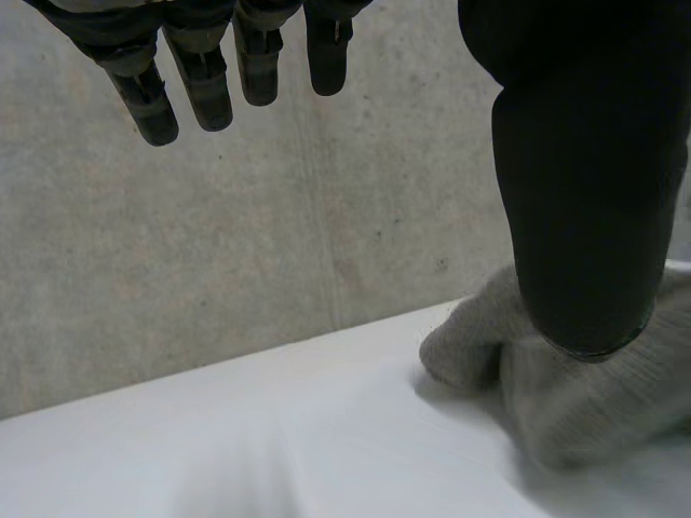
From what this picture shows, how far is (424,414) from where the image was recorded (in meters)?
0.44

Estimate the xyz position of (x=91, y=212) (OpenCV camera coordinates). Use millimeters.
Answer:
(-367, -73, 605)

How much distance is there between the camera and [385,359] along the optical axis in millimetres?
591

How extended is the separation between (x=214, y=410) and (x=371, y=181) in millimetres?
431

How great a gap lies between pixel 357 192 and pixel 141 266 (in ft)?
1.18

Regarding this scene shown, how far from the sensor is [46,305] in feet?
1.99

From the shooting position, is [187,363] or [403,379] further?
[187,363]

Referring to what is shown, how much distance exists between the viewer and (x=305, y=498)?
0.35m

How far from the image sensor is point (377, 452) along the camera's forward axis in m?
0.39

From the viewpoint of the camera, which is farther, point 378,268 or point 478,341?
point 378,268

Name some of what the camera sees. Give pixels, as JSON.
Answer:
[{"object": "towel", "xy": [561, 400]}]

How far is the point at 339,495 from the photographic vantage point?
1.142 feet

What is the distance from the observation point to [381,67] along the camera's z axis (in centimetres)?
69.9

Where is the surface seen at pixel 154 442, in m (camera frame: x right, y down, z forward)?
(-0.216, 0.204, 0.475)

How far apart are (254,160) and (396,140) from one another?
24.4 cm

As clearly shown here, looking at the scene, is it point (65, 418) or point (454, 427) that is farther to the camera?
point (65, 418)

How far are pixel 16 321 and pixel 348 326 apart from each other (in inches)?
19.53

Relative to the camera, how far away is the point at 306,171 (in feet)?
2.25
